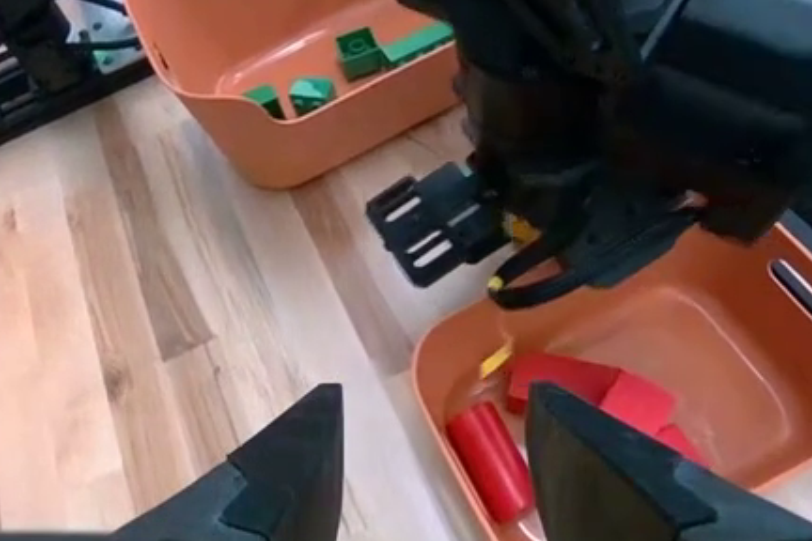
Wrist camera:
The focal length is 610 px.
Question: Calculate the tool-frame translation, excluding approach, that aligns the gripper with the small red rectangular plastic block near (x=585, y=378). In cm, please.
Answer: 10.9 cm to the right; 10.0 cm down

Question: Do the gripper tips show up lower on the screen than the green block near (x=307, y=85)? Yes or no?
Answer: Yes

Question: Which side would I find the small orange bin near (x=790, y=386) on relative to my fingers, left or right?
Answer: Right

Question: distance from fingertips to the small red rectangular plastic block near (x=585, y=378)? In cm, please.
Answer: Roughly 25.5 cm

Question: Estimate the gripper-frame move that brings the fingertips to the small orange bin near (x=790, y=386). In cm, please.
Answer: 21.9 cm to the right; 10.0 cm down; 19.9 cm forward

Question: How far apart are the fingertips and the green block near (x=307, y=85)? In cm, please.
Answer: Roughly 42.3 cm

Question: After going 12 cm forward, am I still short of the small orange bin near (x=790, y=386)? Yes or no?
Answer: Yes

